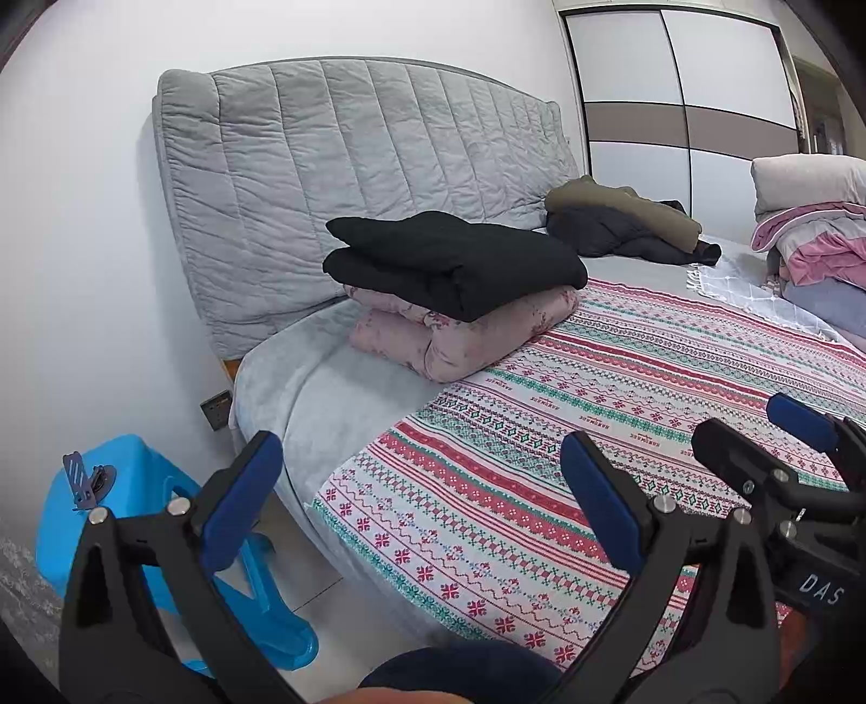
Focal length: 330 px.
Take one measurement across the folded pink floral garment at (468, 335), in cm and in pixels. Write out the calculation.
Physical span ≈ 32.3 cm
Edges: (350, 335), (540, 335)
Span in pixels = 540 - 350 = 190 px
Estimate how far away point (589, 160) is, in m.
1.831
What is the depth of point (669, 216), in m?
0.741
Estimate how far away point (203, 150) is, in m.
0.435
